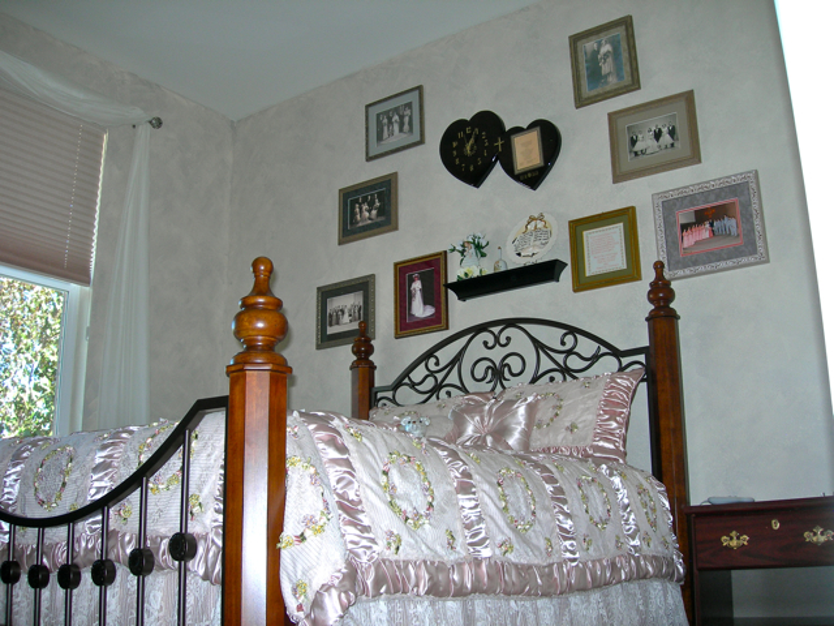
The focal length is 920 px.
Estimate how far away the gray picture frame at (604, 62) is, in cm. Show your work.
Edge pixels: (598, 25), (607, 99)
True span ~ 34.1 cm
Span in pixels = sqrt((607 - 598)**2 + (99 - 25)**2) = 75 px
Depth = focal length * true span / span in pixels = 920 * 34.1 / 75 = 418.3 cm
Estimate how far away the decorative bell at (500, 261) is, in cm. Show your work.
Edge pixels: (498, 246), (503, 271)
True span ~ 11.3 cm
Span in pixels = sqrt((503 - 498)**2 + (271 - 246)**2) = 25 px
Depth = focal length * true span / span in pixels = 920 * 11.3 / 25 = 415.8 cm
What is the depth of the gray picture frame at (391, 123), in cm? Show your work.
Edge pixels: (421, 85), (366, 161)
True span ~ 49.5 cm
Span in pixels = sqrt((421 - 366)**2 + (161 - 85)**2) = 94 px
Depth = focal length * true span / span in pixels = 920 * 49.5 / 94 = 484.5 cm
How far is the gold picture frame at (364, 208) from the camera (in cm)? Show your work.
Edge pixels: (396, 172), (338, 244)
True span ~ 47.5 cm
Span in pixels = sqrt((396 - 338)**2 + (244 - 172)**2) = 92 px
Depth = focal length * true span / span in pixels = 920 * 47.5 / 92 = 475.0 cm
